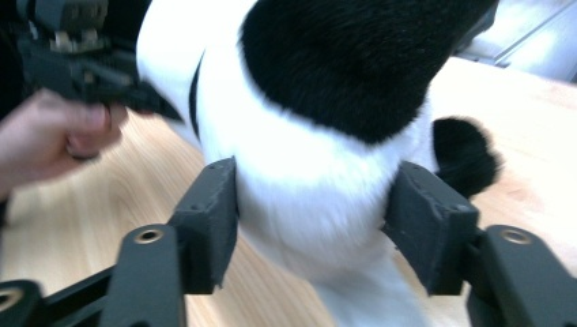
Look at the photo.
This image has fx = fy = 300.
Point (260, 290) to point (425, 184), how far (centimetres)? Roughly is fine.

That's roughly 19 cm.

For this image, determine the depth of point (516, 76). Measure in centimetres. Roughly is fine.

The camera is 36 cm from point (516, 76).

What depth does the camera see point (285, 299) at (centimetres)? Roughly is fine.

22 cm, roughly.

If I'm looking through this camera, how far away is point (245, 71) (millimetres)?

Its depth is about 120 mm.

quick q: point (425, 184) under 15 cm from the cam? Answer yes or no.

yes

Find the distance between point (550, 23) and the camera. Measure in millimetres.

I'd say 1667 mm.

